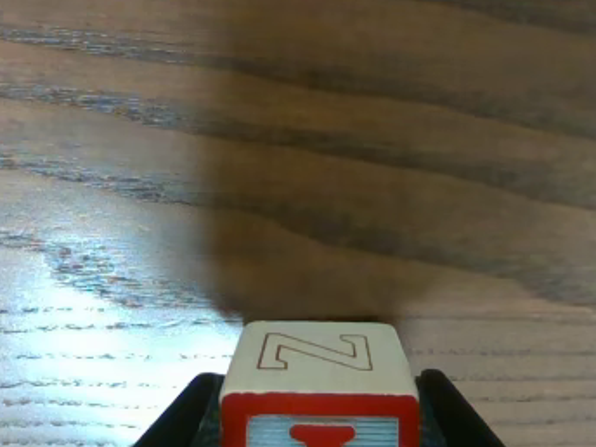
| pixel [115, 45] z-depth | 9.5 centimeters. |
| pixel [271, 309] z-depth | 11.1 centimeters. |
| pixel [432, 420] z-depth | 7.8 centimeters. |
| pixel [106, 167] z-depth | 10.1 centimeters. |
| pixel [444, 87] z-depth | 10.0 centimeters. |
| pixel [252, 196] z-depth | 10.4 centimeters. |
